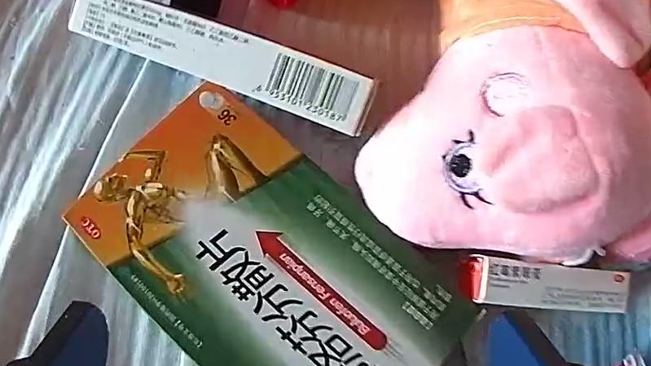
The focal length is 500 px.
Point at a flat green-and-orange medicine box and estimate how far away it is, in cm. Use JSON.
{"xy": [270, 280], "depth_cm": 17.3}
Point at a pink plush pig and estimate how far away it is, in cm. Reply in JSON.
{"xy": [522, 141], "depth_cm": 14.3}
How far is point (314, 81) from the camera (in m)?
0.187
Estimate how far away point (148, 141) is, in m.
0.192
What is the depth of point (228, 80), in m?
0.191
